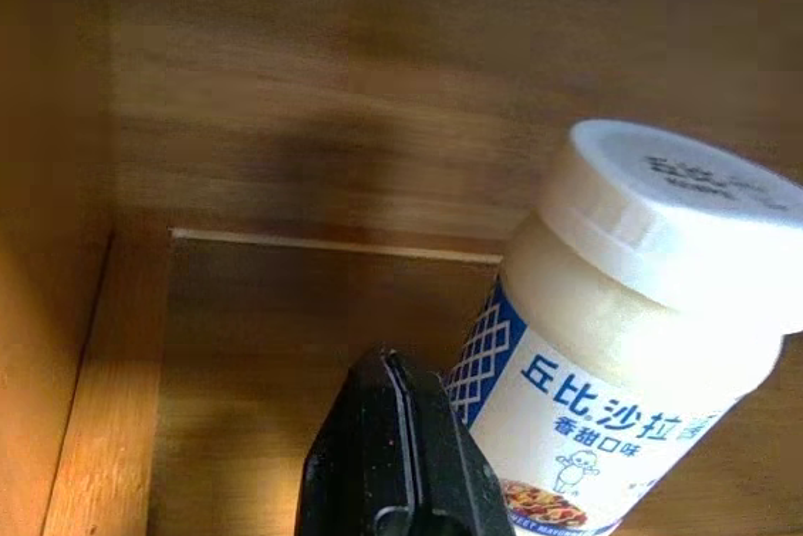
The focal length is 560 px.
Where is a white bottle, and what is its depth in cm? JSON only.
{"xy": [643, 303], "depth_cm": 10.3}
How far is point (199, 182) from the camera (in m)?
0.240
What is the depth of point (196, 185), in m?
0.241
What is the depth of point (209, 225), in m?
0.249
